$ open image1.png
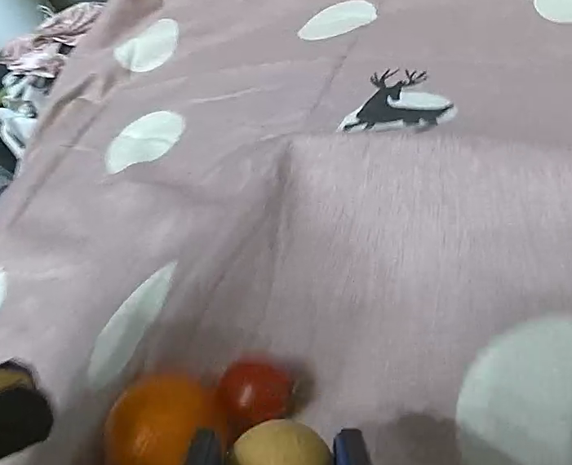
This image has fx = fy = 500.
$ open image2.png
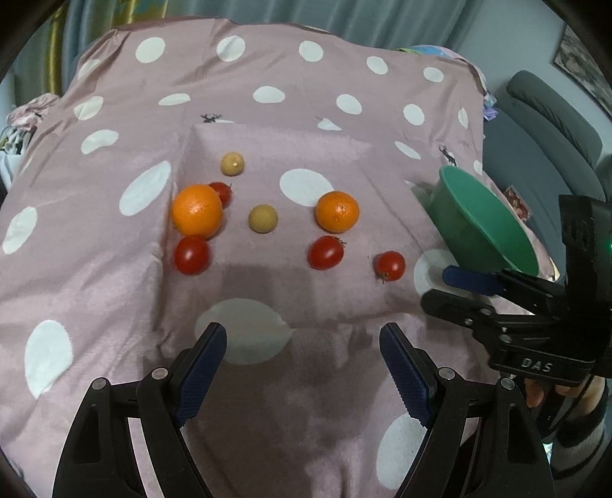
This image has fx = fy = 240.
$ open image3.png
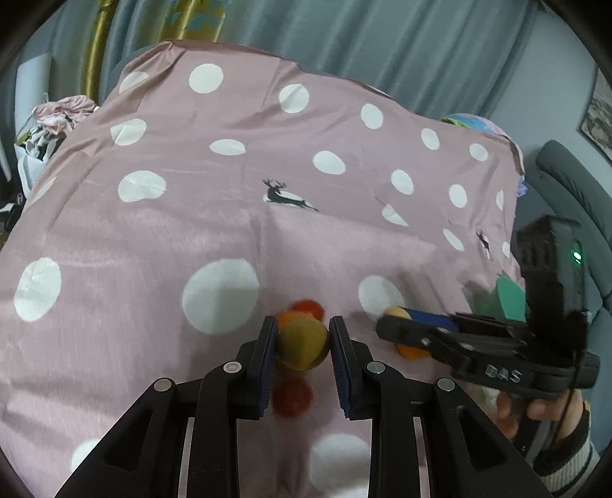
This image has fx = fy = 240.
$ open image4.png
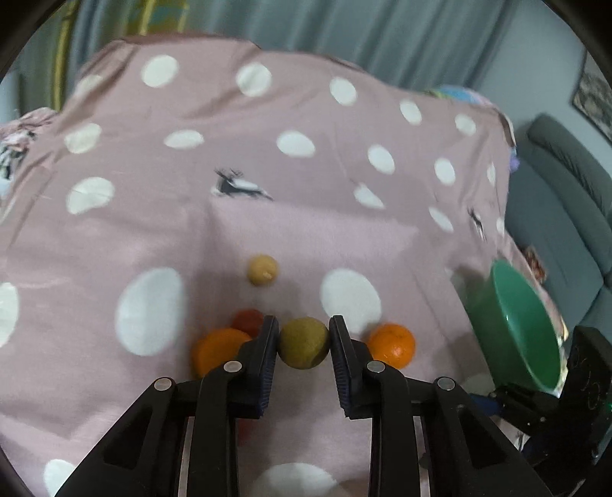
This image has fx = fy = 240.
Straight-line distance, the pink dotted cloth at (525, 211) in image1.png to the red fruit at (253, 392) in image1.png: 0.128 m.
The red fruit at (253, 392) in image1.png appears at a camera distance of 0.174 m.
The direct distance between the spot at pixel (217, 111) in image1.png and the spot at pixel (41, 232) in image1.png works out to 0.164 m.
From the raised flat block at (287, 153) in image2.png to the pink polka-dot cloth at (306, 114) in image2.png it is 0.186 m.
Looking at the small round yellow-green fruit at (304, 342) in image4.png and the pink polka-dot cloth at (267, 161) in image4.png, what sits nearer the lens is the small round yellow-green fruit.
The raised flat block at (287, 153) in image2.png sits 0.292 m from the camera.
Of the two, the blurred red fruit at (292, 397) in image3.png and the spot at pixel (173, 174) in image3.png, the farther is the spot at pixel (173, 174) in image3.png.
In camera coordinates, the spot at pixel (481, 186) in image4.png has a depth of 0.505 m.
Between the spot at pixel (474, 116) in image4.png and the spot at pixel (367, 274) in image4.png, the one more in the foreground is the spot at pixel (367, 274) in image4.png.
